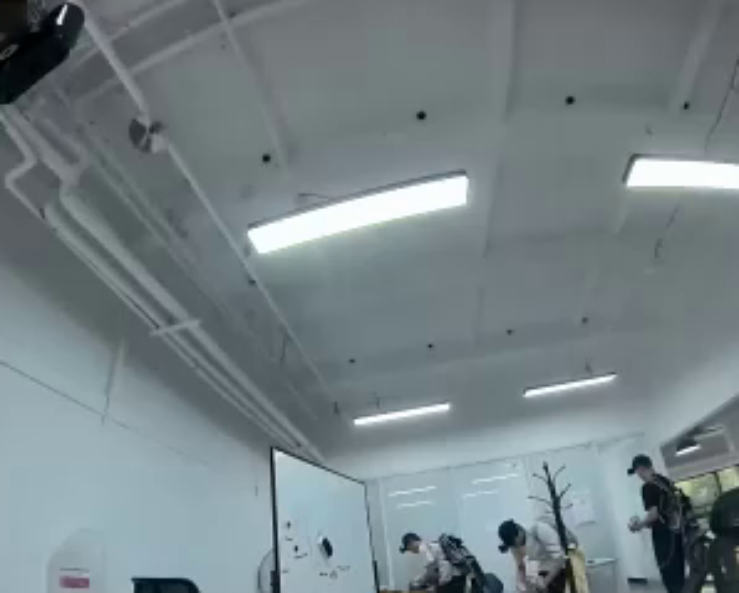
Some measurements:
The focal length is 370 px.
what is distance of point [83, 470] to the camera Roughly 1.65 m
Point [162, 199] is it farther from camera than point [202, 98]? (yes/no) Yes
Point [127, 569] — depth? Roughly 1.58 m
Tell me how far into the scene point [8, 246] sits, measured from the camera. Roughly 1.71 m
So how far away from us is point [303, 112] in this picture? Roughly 2.46 m
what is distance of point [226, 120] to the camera Roughly 2.37 m
